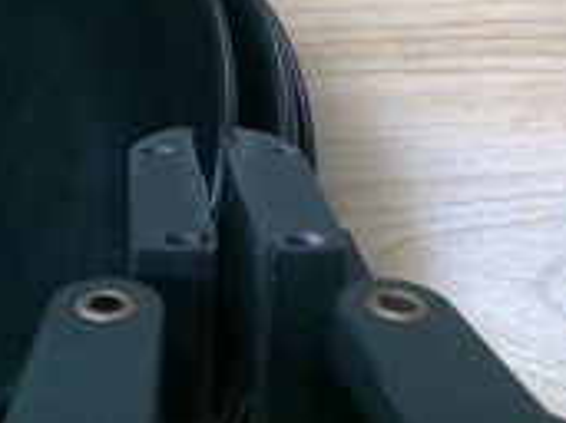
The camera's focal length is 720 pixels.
Could you tell me how far apart the surface at column 398, row 120 and the surface at column 97, row 322 really are? Reply in plain English.
Answer: The surface at column 97, row 322 lies at a distance from the surface at column 398, row 120 of about 10.8 cm.
The surface at column 362, row 160 — depth? Reply in plain English.
Answer: The distance between the lens and the surface at column 362, row 160 is 16.3 cm.
What distance separates the surface at column 236, row 28 from the camera? Reply in plain English.
Answer: In this image, the depth of the surface at column 236, row 28 is roughly 14.7 cm.
Which has the larger depth value, the surface at column 107, row 262 or the surface at column 97, row 322? Reply in plain English.
Answer: Depth comparison of the surface at column 107, row 262 and the surface at column 97, row 322: the farther is the surface at column 107, row 262.
Estimate the distance from the camera to the surface at column 359, row 117. Reply in plain English.
Answer: The estimated depth of the surface at column 359, row 117 from the camera is 16.8 cm.
Could you work out the distance between the surface at column 107, row 262 and the surface at column 359, row 117? Reply in plain English.
Answer: The straight-line distance between the surface at column 107, row 262 and the surface at column 359, row 117 is 6.8 cm.
Identify whichever of the surface at column 398, row 120 and the surface at column 57, row 348 lies farther from the camera. Reply in plain English.
Answer: Between the surface at column 398, row 120 and the surface at column 57, row 348, the greater distance from the camera belongs to the surface at column 398, row 120.
